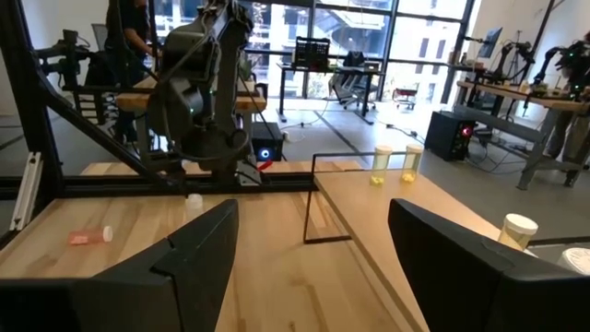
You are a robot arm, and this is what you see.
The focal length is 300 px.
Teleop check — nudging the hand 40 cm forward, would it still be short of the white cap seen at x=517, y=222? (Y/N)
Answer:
N.
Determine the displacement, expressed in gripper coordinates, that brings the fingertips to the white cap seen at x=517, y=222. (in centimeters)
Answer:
20.7 cm to the right; 9.9 cm down; 15.3 cm forward.
